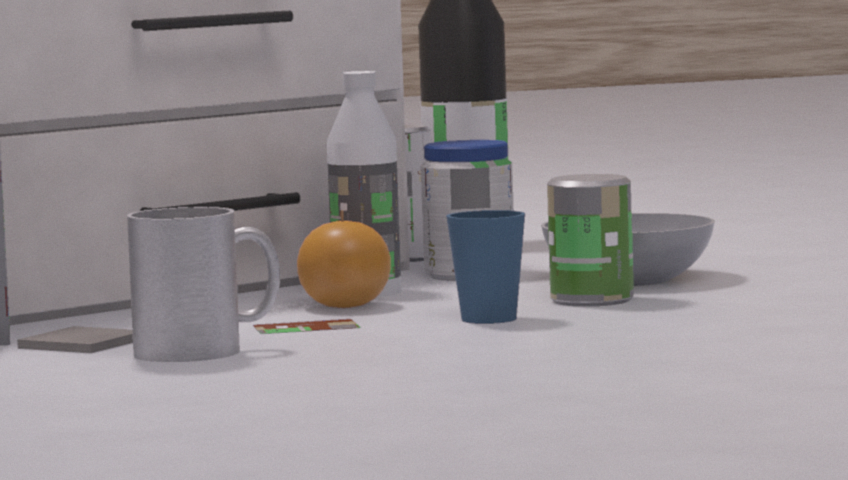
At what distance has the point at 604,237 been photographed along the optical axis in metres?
2.45

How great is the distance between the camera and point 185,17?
2507mm

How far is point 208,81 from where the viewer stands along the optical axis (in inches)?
101.06

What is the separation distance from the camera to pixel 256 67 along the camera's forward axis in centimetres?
260.0

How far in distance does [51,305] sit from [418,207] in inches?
18.30

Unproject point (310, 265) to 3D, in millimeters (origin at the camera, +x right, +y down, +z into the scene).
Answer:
(-100, 22, 2472)

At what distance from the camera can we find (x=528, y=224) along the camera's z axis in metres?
3.10

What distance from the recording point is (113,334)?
233.9 cm

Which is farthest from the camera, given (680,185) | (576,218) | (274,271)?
(680,185)

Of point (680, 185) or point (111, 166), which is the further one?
point (680, 185)

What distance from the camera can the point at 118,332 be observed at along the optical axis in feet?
7.71

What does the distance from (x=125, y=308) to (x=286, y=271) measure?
0.17 m

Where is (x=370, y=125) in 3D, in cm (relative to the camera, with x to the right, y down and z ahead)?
(-4.9, -10.4, 255.3)

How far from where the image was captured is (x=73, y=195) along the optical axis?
2.48 metres

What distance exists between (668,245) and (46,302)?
0.56 meters

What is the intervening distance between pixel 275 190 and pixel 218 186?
65 mm

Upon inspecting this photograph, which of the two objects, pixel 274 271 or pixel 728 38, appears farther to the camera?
pixel 728 38
